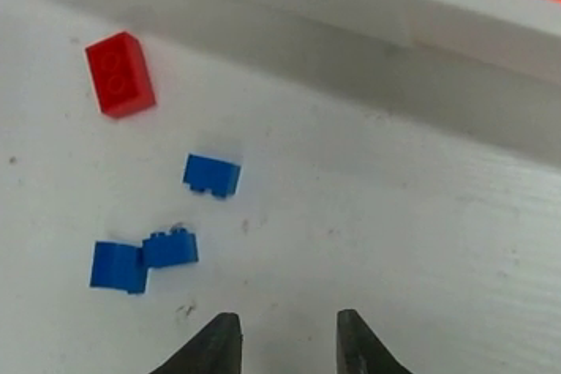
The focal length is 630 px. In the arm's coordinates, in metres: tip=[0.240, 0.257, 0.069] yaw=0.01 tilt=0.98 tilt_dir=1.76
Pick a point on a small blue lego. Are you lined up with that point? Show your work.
Small blue lego: pixel (206, 175)
Spot straight below the gripper: (333, 317)
Gap right in the image ~ -0.039 m
Gap up in the image ~ 0.045 m
Image right, in the arm's axes = (cos(yaw), sin(yaw)) = (cos(0.01), sin(0.01)) = (1.000, 0.010)
Image up, in the arm's axes = (-sin(yaw), cos(yaw)) = (-0.010, 1.000)
Move = gap right * image right + gap up * image up = -0.039 * (1.000, 0.010) + 0.045 * (-0.010, 1.000) = (-0.039, 0.045) m
Goal = tip + move = (0.240, 0.257) + (-0.039, 0.045) = (0.201, 0.302) m
Distance to move = sqrt((-0.039)**2 + 0.045**2) = 0.060 m
Lined up (within 0.02 m)? 0.060 >= 0.02, so no
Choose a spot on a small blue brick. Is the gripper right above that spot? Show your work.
Small blue brick: pixel (168, 248)
Spot straight below the gripper: (333, 317)
Gap right in the image ~ -0.053 m
Gap up in the image ~ 0.023 m
Image right, in the arm's axes = (cos(yaw), sin(yaw)) = (cos(0.01), sin(0.01)) = (1.000, 0.010)
Image up, in the arm's axes = (-sin(yaw), cos(yaw)) = (-0.010, 1.000)
Move = gap right * image right + gap up * image up = -0.053 * (1.000, 0.010) + 0.023 * (-0.010, 1.000) = (-0.053, 0.022) m
Goal = tip + move = (0.240, 0.257) + (-0.053, 0.022) = (0.187, 0.279) m
Distance to move = sqrt((-0.053)**2 + 0.022**2) = 0.057 m
Lined up (within 0.02 m)? 0.057 >= 0.02, so no
